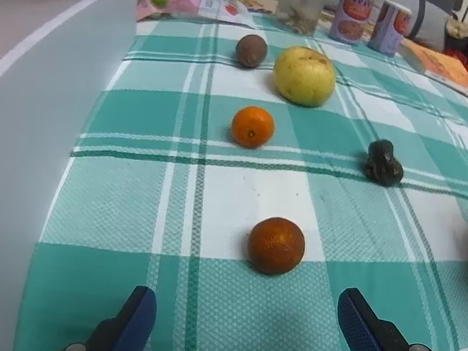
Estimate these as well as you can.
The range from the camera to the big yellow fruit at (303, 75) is 0.26 m.
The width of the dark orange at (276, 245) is 0.03 m.
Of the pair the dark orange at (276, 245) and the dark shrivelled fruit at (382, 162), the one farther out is the dark shrivelled fruit.
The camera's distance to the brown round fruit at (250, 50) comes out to 0.31 m.
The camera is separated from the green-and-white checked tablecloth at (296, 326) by 0.15 m.
